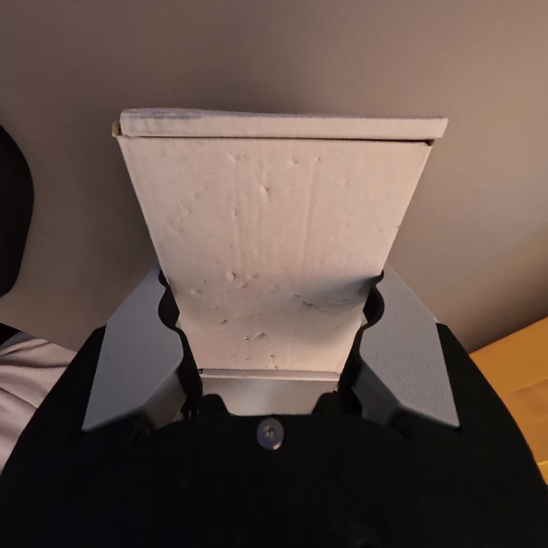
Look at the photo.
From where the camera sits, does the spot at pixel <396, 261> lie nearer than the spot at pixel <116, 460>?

No.

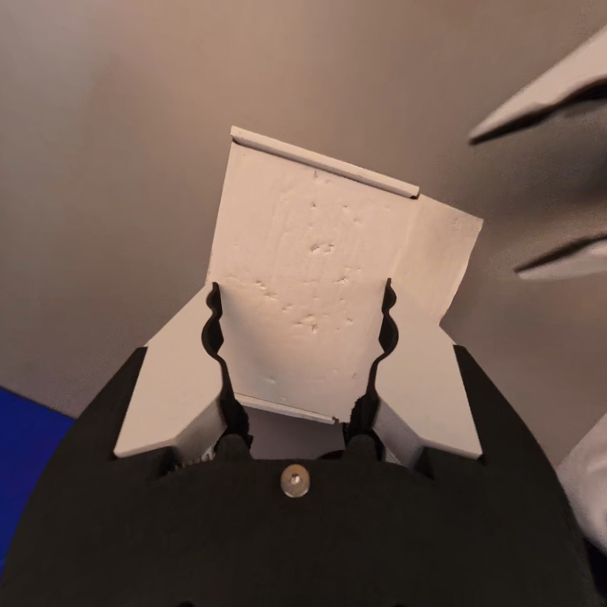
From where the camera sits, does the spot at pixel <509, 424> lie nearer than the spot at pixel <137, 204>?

Yes.

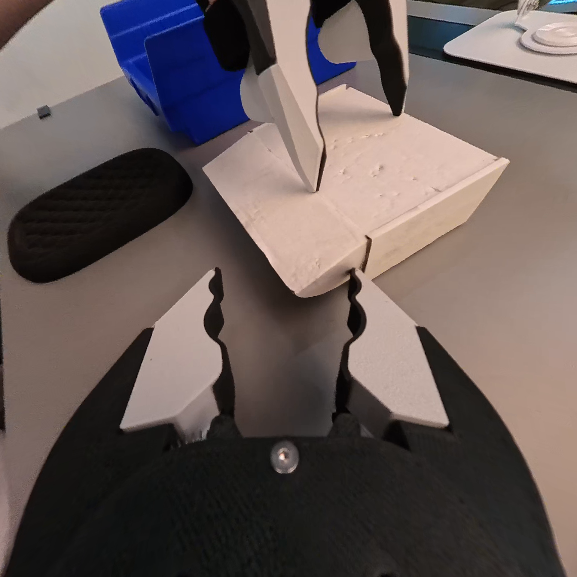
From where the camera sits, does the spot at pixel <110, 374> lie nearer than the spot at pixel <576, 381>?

Yes.

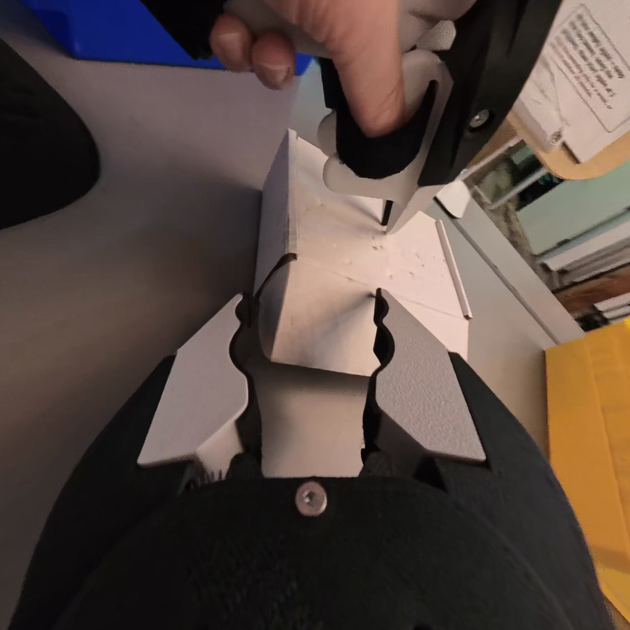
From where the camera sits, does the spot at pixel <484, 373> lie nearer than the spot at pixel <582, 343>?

Yes.

